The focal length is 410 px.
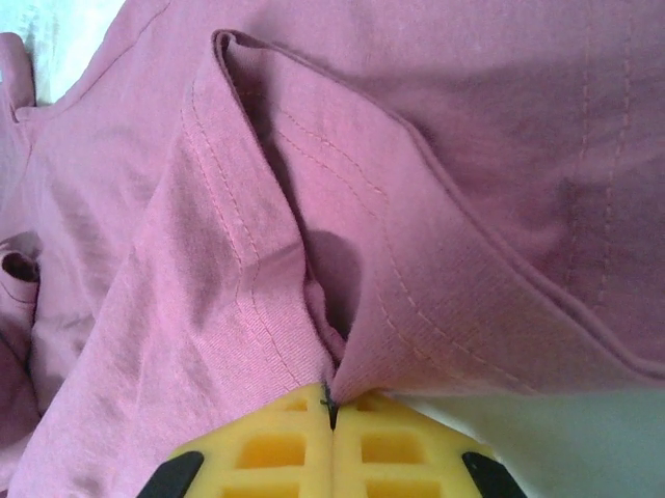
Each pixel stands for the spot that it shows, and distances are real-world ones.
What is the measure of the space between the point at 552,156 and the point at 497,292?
0.104 ft

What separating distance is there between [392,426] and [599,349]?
0.039 m

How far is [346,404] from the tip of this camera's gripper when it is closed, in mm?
14

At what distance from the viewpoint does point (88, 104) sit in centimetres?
24.3

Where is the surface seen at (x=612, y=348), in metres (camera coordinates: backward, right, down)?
(-0.072, 0.049, 0.017)

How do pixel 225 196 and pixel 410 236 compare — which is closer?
pixel 410 236

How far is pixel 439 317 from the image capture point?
3.25 inches

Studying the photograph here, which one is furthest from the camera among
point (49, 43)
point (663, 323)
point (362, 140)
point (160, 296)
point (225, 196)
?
point (49, 43)

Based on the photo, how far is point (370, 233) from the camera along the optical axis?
10.5cm

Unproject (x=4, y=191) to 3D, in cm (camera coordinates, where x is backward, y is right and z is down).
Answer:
(-38.7, -31.4, -6.0)

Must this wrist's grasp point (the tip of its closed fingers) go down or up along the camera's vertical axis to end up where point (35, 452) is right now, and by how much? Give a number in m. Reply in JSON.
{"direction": "down", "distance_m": 0.069}

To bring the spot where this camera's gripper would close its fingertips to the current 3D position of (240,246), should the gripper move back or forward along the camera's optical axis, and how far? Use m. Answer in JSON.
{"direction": "forward", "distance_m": 0.030}

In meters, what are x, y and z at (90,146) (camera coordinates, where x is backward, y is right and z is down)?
(-0.238, -0.142, -0.063)

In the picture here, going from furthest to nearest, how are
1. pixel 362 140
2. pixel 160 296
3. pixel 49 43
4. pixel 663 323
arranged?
pixel 49 43, pixel 160 296, pixel 362 140, pixel 663 323

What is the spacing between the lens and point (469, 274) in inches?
3.08

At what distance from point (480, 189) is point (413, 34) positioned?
0.044 m

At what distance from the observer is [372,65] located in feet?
0.356

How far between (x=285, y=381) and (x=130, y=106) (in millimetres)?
167

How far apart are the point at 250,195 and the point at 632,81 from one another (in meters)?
0.094

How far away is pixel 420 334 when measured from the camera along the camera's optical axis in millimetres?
84

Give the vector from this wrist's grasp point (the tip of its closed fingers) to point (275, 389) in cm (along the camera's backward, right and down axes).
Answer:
(-2.5, -1.7, 0.4)

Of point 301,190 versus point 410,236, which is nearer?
point 410,236

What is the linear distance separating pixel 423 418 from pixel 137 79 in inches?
7.97

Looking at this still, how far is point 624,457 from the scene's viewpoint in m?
0.074

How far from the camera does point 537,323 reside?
0.074 m

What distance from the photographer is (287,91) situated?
0.392 feet

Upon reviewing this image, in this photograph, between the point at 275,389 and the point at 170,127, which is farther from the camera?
the point at 170,127
